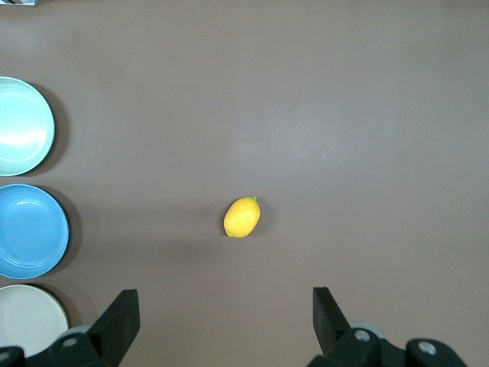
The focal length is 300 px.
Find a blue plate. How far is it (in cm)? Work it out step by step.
Pixel: (34, 233)
Endpoints: (34, 186), (34, 277)
Size in pixels = 277 - 186 = 91 px
True size ~ 18.9 cm
Depth = focal length * true size / size in pixels = 300 * 18.9 / 91 = 62.3 cm
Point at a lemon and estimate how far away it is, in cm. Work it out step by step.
Pixel: (241, 217)
Endpoints: (242, 198), (242, 237)
Size in pixels = 237 - 198 = 39 px
True size ~ 7.6 cm
Depth = focal length * true size / size in pixels = 300 * 7.6 / 39 = 58.5 cm
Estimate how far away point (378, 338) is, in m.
0.104
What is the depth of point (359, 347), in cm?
9.8
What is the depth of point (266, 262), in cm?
63.0
